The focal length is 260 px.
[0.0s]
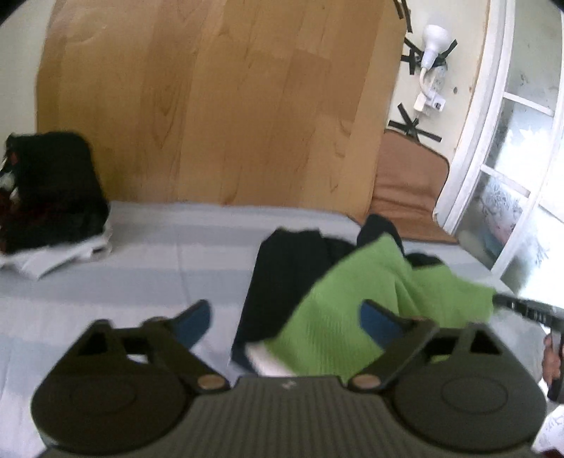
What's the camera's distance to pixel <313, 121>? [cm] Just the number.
50.1
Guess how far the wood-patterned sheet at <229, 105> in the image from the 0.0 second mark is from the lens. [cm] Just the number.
42.3
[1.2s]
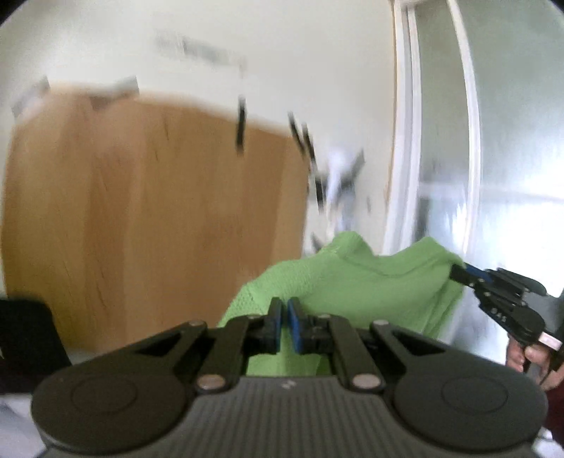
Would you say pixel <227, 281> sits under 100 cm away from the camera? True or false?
true
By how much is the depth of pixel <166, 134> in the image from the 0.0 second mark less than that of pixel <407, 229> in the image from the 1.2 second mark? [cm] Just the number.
43.6
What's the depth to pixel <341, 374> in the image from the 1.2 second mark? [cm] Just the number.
6.4
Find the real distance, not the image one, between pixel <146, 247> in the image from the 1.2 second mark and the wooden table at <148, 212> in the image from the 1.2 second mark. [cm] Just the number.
7.5
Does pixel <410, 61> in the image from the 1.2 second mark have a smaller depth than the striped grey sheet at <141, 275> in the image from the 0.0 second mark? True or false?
false
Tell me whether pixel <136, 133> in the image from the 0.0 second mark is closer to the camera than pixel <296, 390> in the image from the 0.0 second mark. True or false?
false
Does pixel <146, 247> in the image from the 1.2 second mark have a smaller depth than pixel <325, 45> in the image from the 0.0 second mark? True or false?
false
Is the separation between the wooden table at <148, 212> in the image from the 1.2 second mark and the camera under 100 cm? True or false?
true
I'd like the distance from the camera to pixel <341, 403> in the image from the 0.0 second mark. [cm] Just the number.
4.9
